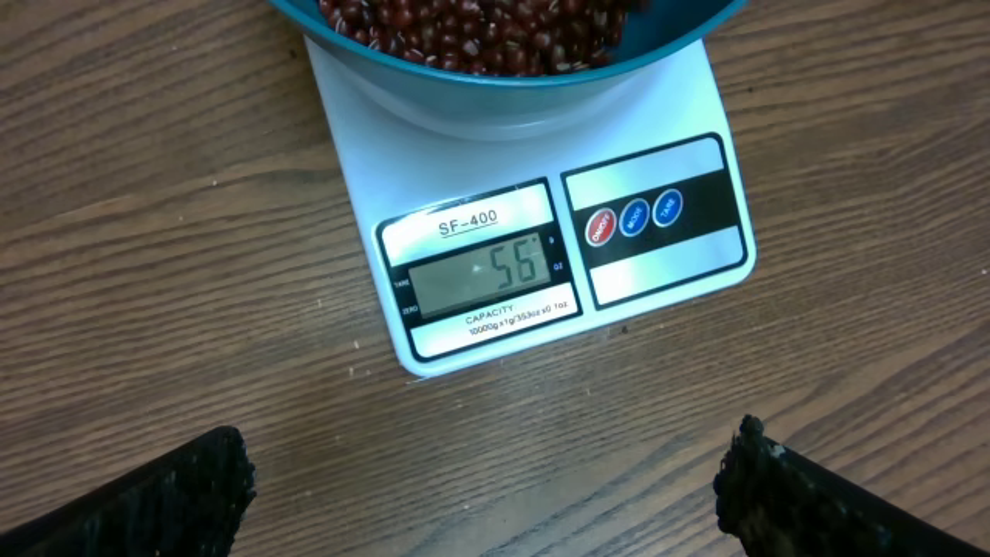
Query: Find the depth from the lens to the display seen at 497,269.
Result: Estimated at 19 cm.
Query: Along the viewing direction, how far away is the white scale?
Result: The camera is 20 cm from the white scale.
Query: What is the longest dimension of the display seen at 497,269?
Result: I make the display seen at 497,269 about 5 cm.
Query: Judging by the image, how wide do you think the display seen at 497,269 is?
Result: Probably around 2 cm.
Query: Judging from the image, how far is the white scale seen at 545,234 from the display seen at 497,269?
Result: It comes to 2 cm.
